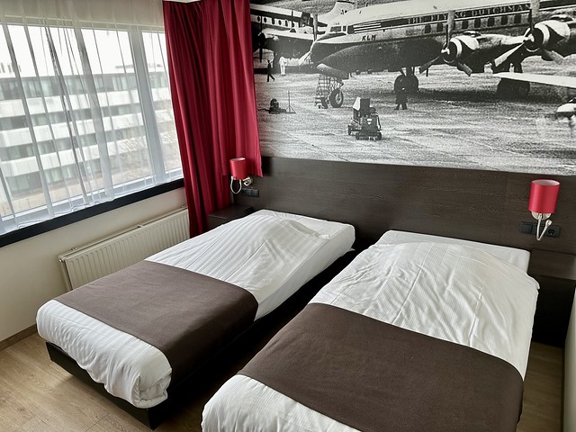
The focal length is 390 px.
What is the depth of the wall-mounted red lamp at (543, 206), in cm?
233.4
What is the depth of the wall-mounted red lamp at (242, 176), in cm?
352.1
